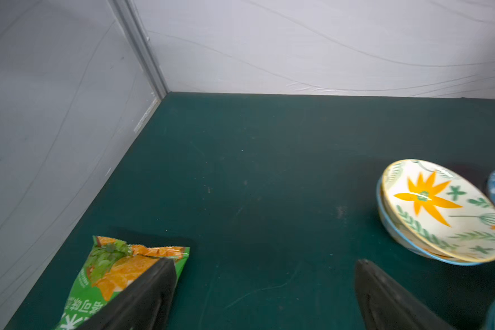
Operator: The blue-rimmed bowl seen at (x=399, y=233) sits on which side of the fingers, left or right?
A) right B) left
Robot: A)
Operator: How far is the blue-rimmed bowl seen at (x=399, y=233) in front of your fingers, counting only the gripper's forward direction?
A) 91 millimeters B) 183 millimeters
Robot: A)
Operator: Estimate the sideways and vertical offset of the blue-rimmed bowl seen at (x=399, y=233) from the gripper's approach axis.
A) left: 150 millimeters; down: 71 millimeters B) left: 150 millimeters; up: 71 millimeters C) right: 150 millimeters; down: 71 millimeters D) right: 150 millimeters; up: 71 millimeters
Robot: C)
